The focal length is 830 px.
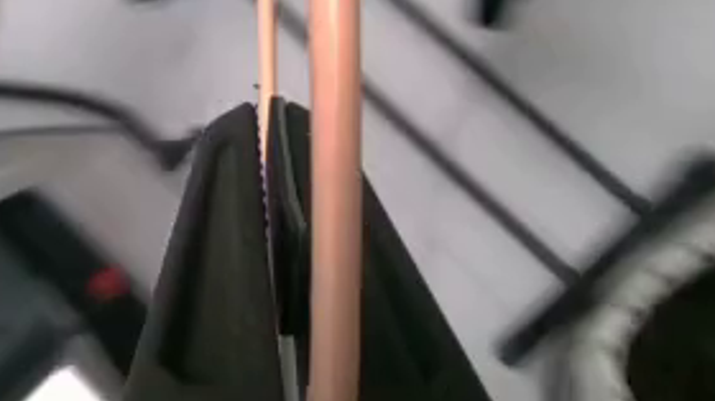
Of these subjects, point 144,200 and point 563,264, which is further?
point 563,264

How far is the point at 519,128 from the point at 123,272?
623 mm

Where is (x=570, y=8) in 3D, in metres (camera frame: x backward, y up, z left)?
(-1.271, 0.283, -0.305)

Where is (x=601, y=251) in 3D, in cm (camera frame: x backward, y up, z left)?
(-114.7, -6.3, -30.6)

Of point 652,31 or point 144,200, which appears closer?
point 144,200

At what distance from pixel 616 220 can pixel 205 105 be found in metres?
0.568

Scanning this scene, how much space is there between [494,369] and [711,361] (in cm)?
25.6

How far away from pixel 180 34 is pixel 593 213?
2.027ft

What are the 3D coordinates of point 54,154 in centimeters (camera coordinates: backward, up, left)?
(-83.3, 4.8, 31.9)

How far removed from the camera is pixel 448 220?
1142mm

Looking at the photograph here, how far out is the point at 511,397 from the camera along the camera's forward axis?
1.072 meters

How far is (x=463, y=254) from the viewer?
1.130 meters

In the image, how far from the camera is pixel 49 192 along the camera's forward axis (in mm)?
817

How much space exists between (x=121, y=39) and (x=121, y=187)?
408mm

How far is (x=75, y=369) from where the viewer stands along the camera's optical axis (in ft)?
1.217

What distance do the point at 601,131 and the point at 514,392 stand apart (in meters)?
0.384

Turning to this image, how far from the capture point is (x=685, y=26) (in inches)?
50.51

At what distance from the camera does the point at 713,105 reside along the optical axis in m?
1.244

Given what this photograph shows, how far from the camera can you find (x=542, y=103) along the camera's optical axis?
1215 mm

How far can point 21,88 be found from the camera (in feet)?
3.607
